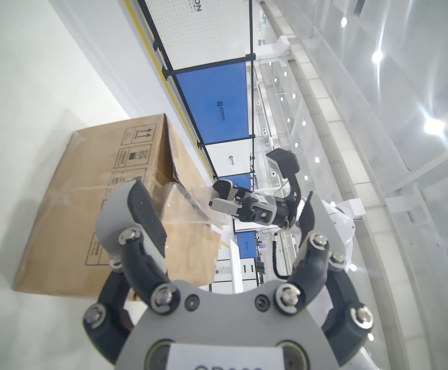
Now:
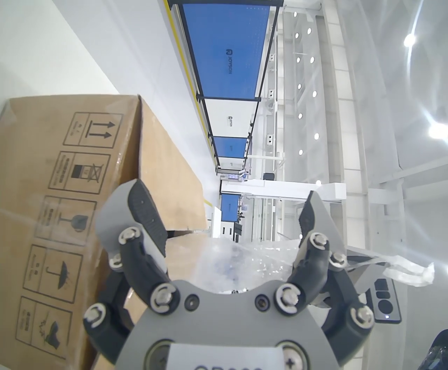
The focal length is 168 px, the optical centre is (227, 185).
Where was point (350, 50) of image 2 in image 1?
[325, 80]
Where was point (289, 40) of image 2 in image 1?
[269, 85]
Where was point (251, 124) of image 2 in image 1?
[251, 158]
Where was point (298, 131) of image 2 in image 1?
[298, 159]
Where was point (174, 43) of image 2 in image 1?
[174, 106]
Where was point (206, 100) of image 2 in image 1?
[207, 146]
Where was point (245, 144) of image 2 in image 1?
[250, 180]
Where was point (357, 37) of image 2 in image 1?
[329, 67]
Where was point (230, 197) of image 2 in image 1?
[246, 235]
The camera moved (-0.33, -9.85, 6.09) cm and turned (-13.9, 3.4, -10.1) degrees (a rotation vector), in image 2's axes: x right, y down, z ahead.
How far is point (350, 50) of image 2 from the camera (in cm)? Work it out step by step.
Same point in image 1: (325, 80)
Lens distortion: too large to triangulate
Depth ≈ 507.1 cm
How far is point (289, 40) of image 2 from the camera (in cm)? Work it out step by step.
Same point in image 1: (269, 85)
Lens distortion: too large to triangulate
Depth ≈ 685.0 cm
